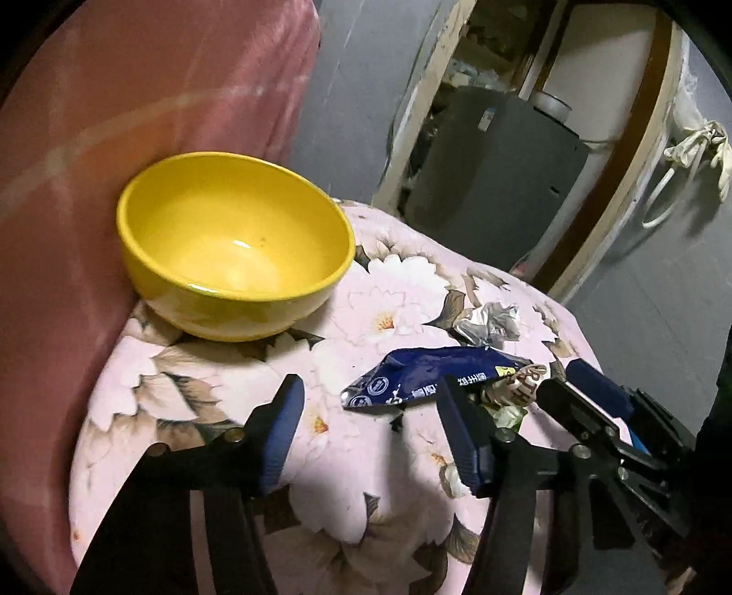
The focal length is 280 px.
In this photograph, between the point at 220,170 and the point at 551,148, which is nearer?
the point at 220,170

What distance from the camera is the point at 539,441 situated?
164mm

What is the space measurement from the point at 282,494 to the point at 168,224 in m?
0.173

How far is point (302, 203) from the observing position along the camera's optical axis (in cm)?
19.0

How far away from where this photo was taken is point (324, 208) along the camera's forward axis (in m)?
0.184

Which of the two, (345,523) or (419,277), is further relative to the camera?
(419,277)

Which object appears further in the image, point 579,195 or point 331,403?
point 579,195

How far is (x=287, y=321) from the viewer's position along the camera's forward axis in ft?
0.432

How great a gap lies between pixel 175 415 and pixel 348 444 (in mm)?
88

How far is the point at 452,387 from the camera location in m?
0.101

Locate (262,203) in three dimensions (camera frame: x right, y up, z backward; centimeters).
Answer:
(-7.9, 7.9, -19.1)

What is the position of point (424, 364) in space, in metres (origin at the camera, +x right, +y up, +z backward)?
(0.033, -0.033, -0.160)

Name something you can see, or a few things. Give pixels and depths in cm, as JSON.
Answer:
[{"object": "yellow bowl", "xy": [234, 243], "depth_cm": 19.0}, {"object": "crumpled silver foil", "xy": [487, 323], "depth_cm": 20.3}, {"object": "pink flowered tablecloth", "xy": [366, 298], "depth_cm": 20.4}, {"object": "blue snack wrapper", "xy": [426, 376], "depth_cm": 14.9}]

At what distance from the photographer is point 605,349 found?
699 mm

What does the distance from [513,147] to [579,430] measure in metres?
1.037

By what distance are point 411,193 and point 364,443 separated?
1.477m

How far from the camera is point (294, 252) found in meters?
0.195

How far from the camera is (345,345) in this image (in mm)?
178
